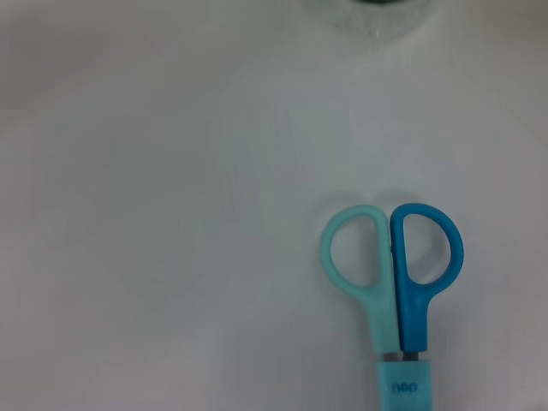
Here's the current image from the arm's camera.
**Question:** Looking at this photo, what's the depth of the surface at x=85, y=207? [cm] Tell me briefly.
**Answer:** Estimated at 21.0 centimetres.

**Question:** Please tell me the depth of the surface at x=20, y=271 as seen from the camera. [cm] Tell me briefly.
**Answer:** 20.4 centimetres or so.

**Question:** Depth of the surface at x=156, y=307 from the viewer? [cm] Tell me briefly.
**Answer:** It's roughly 20.0 centimetres from the lens.

